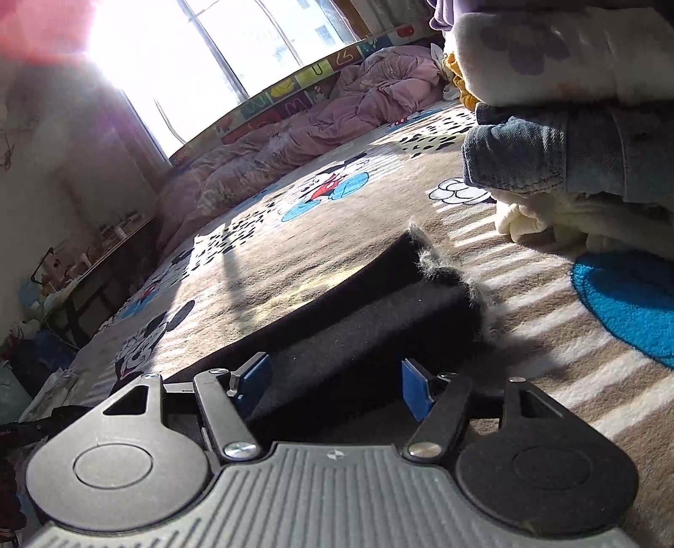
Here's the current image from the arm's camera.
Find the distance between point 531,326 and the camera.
5.5 inches.
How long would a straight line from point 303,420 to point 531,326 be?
4.9 inches.
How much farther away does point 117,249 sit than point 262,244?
37.4 inches.
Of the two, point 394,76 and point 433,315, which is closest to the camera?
Point 433,315.
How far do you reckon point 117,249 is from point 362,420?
71.6 inches.
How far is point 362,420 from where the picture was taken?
5.3 inches.
